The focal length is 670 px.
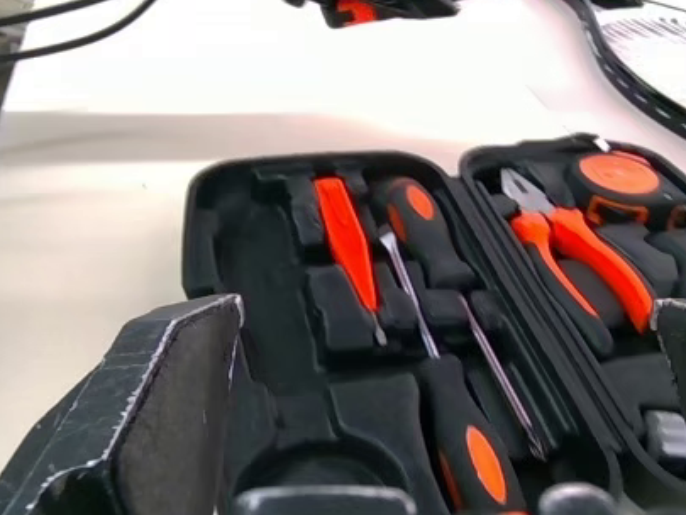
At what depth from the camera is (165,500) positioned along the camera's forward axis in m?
0.069

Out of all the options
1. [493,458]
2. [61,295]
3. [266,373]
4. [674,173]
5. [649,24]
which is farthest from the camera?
[649,24]

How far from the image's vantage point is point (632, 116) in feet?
1.720

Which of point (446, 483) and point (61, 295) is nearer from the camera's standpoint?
point (446, 483)

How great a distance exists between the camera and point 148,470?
6.6cm

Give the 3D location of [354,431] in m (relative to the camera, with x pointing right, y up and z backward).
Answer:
(0.005, -0.062, -0.240)

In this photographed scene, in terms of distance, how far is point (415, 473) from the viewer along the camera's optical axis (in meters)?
0.226

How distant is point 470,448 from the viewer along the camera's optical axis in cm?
23.3

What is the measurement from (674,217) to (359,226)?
0.176 m

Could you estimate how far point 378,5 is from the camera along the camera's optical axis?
0.360 meters

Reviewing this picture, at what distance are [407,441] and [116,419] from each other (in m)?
0.185

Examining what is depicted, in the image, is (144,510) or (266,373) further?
(266,373)

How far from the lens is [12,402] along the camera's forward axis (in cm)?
27.4

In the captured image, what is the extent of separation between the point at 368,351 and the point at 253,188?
132 mm

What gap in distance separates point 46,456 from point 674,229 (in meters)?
0.352

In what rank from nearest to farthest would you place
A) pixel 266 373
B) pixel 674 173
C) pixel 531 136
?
pixel 266 373 → pixel 674 173 → pixel 531 136

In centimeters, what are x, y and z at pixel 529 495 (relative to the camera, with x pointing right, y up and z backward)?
(6.7, -8.6, -23.3)

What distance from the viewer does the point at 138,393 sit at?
0.219 ft

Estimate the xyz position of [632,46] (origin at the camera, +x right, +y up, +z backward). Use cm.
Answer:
(28.0, 20.4, -63.8)

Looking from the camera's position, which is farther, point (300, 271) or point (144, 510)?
point (300, 271)

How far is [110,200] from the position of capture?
1.266 feet

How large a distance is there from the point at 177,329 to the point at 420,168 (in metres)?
0.311

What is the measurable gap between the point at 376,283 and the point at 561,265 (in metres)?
0.096
